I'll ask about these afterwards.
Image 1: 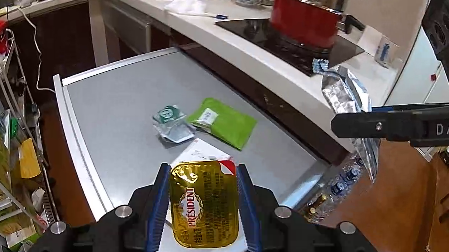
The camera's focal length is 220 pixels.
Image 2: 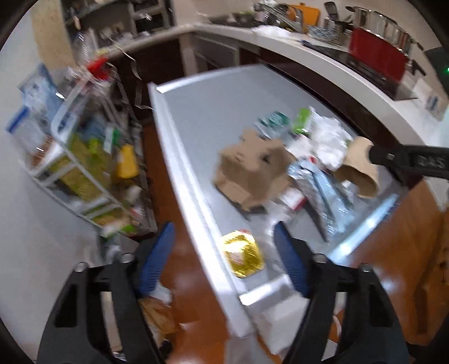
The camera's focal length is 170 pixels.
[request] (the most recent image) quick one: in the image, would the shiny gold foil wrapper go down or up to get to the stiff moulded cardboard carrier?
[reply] up
